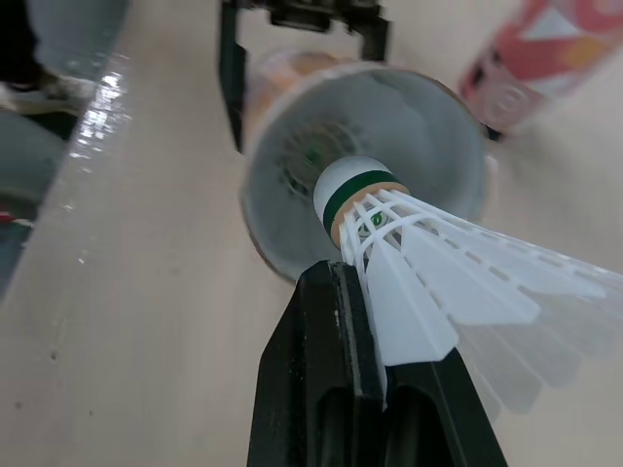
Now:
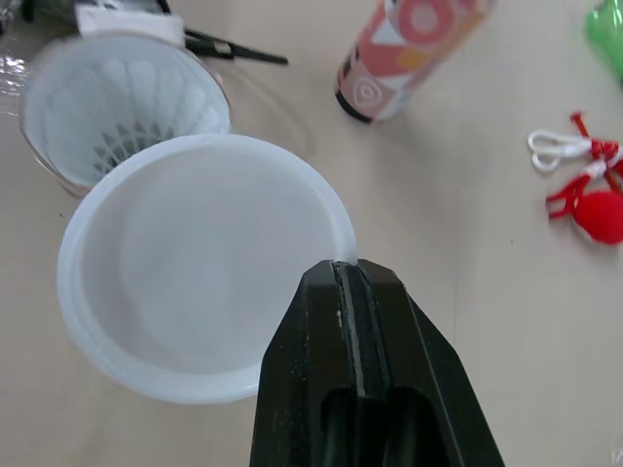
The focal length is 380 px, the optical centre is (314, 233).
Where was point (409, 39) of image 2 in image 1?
[585, 27]
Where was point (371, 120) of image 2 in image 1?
[501, 135]
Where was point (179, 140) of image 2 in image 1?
moved
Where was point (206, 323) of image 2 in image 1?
out of view
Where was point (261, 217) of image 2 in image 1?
out of view
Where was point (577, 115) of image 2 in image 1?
out of view
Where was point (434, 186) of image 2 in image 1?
[584, 206]
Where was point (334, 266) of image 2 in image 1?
on the gripper
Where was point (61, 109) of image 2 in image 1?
moved
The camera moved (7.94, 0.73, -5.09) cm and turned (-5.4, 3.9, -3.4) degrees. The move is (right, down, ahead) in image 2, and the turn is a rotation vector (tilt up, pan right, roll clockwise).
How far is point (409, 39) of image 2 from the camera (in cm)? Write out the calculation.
Same point in image 1: (585, 27)
Lens distortion: small
Without the rotation = (585, 27) rotated by (5.4, -3.9, 3.4) degrees = (574, 6)
Parallax in x = 574 − 409 = 165 px
Pixels from centre = 574 − 314 = 260 px
Depth = (focal length × move right − pixels from centre × move ahead) ÷ parallax = (380 × 7.94 − 260 × (-5.09)) ÷ 165 = (3017.2 − (-1323.4)) ÷ 165 = 4340.6 ÷ 165 = 26.3 cm
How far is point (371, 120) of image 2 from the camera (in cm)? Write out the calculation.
Same point in image 1: (501, 135)
Lens distortion: small
Without the rotation = (501, 135) rotated by (5.4, -3.9, 3.4) degrees = (481, 110)
Parallax in x = 481 − 371 = 110 px
Pixels from centre = 481 − 314 = 167 px
Depth = (focal length × move right − pixels from centre × move ahead) ÷ parallax = (380 × 7.94 − 167 × (-5.09)) ÷ 110 = (3017.2 − (-850.03)) ÷ 110 = 3867.23 ÷ 110 = 35.2 cm
